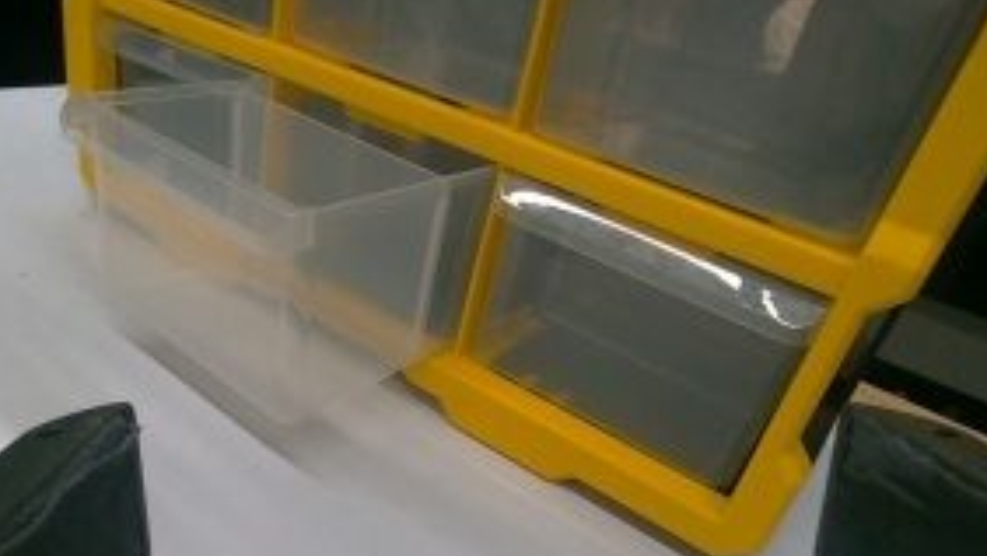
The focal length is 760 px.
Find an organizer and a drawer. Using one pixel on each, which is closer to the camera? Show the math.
Organizer: at (743, 120), depth ≈ 22.6 cm
Drawer: at (652, 337), depth ≈ 26.6 cm
Depths: 22.6 < 26.6
Answer: organizer
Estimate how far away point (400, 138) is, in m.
0.302
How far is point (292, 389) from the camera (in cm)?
25.5
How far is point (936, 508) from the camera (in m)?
0.076
